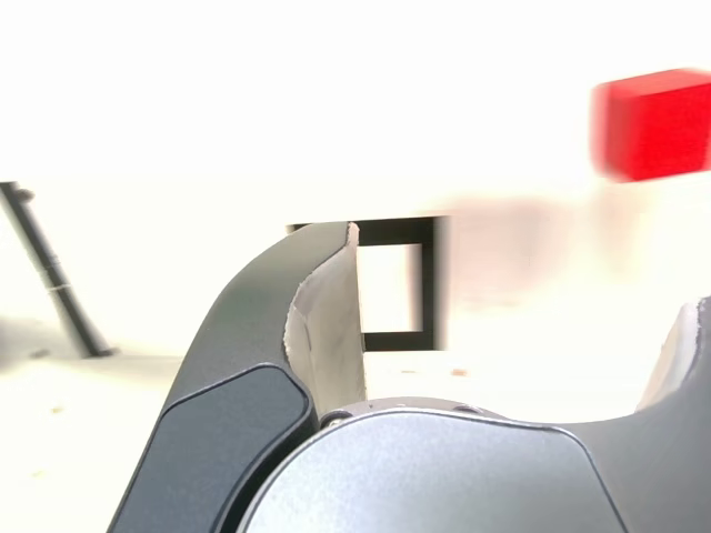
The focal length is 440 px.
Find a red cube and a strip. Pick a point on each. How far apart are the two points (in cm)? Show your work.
Red cube: at (657, 122), depth ~ 18.9 cm
Strip: at (49, 272), depth ~ 31.1 cm
Gap across the image ~ 36.0 cm
Depth gap = 31.1 - 18.9 = 12.2 cm
Total distance = sqrt(gap across the image**2 + depth gap**2) = sqrt(36.0**2 + 12.2**2) = 38.0 cm
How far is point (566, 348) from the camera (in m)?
0.31
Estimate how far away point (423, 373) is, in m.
0.33
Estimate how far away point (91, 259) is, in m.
0.30
